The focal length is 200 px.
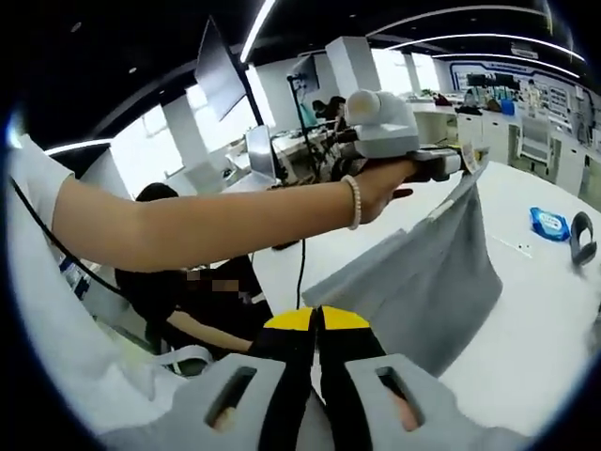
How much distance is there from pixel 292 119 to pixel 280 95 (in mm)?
704

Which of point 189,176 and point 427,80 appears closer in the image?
point 189,176

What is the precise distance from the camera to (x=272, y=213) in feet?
0.584

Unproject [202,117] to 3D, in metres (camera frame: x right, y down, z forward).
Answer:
(-2.511, -2.351, 3.669)

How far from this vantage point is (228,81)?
538 millimetres

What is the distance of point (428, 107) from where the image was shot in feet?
8.640

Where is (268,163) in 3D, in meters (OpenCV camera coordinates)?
(-0.181, -0.239, 0.805)

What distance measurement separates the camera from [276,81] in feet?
12.752

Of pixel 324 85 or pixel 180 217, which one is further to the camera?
pixel 324 85

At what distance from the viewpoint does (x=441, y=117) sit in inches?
100.28

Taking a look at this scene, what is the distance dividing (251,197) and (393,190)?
0.486 ft

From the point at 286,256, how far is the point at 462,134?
2782mm

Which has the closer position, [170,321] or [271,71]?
[170,321]

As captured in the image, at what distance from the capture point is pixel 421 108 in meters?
2.627

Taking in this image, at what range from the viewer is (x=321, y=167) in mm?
2575

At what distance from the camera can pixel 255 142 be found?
86.5 cm

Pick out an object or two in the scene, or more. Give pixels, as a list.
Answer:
- towel (426, 282)
- blue packet (549, 224)
- table (554, 310)

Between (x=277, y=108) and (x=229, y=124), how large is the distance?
119.2 cm
